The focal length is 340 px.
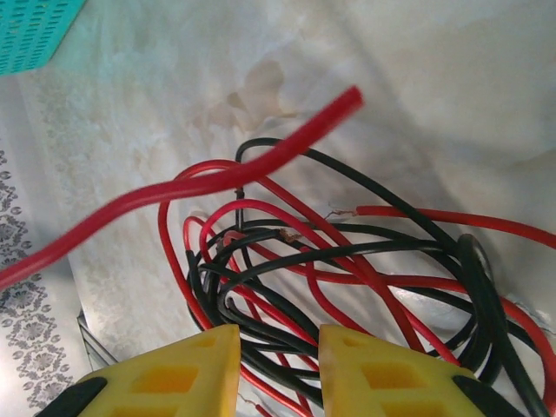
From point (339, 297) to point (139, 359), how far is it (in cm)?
9.6

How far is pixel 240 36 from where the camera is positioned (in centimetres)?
15.3

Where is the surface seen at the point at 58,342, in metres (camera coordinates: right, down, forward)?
(-0.398, 0.237, 0.613)

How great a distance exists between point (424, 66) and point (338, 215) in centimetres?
6.0

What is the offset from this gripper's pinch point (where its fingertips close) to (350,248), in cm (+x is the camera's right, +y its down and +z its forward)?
(2.2, -2.4, 1.6)

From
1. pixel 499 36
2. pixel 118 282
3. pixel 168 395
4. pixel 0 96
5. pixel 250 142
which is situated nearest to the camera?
pixel 168 395

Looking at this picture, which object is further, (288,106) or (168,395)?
(288,106)

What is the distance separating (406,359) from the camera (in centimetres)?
7.1

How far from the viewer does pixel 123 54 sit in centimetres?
23.8

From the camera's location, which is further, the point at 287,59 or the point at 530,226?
the point at 287,59

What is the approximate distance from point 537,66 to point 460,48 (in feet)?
0.064

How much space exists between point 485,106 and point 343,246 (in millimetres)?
56

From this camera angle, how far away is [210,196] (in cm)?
20.3

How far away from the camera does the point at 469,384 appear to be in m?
0.061

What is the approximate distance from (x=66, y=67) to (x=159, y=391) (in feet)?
1.200

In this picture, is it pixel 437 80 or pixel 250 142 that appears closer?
pixel 437 80

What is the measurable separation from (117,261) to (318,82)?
0.317 meters

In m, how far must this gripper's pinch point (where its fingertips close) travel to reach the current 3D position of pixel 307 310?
0.074

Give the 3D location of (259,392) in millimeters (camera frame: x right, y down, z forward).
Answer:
(-12, 115, 218)

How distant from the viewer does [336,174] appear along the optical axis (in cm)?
13.4

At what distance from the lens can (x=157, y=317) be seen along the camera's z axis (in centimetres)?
31.9

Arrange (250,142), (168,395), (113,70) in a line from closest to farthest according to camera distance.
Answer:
(168,395), (250,142), (113,70)

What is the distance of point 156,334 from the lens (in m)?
0.333

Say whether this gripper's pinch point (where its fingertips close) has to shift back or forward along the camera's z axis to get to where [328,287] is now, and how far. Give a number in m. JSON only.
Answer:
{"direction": "forward", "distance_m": 0.058}

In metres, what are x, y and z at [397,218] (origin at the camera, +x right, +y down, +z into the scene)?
(0.042, 0.002, 0.120)

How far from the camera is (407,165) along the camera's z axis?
0.113 metres

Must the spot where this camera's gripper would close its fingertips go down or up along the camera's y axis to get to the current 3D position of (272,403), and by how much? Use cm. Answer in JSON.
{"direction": "down", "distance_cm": 8.3}
